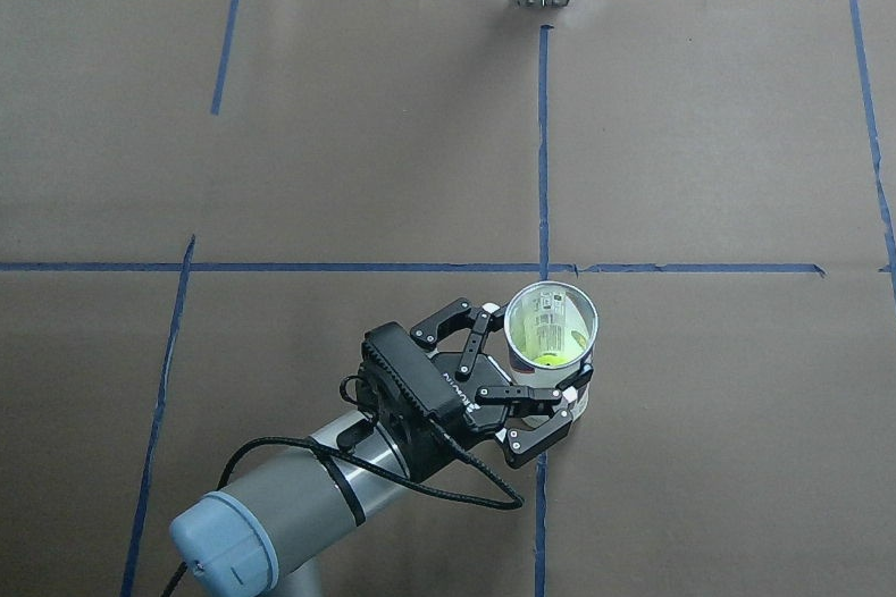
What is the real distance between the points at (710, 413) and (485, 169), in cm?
39.1
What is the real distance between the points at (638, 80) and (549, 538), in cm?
57.3
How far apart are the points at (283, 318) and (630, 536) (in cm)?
44.1
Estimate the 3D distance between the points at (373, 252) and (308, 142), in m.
0.174
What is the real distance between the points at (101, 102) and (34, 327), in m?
0.302
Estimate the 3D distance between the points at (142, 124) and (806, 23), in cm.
84.3
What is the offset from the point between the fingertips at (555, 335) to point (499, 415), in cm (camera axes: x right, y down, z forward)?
-4.4, 6.5, -5.9
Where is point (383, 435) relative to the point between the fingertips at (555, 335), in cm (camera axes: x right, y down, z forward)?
-12.4, 7.6, -10.4
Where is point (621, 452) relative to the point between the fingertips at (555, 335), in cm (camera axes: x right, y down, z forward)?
6.7, 11.6, 14.3
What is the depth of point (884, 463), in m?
0.821
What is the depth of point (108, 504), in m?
0.797
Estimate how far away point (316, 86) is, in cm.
98.3
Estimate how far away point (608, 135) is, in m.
0.965
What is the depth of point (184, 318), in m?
0.867
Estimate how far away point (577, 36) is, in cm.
101.9
